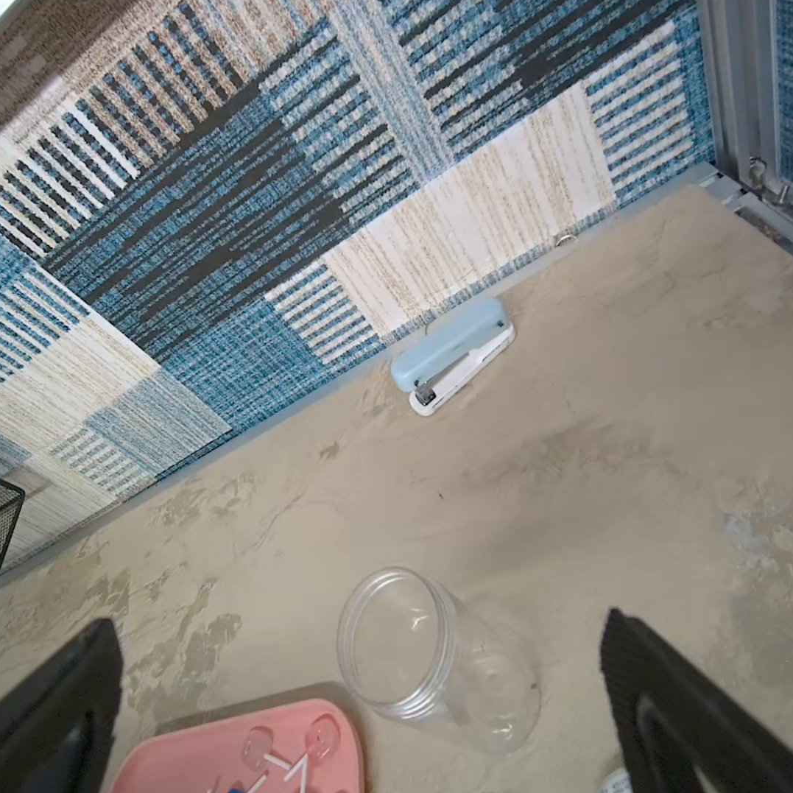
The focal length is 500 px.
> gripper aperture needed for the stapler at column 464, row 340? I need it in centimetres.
Approximately 5.4 cm.
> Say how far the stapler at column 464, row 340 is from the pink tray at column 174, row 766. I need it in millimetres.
Approximately 370 mm.
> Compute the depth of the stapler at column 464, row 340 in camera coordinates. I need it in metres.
Approximately 0.404 m.
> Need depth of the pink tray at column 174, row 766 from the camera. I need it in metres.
Approximately 0.364 m.
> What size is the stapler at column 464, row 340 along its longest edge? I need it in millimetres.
Approximately 101 mm.
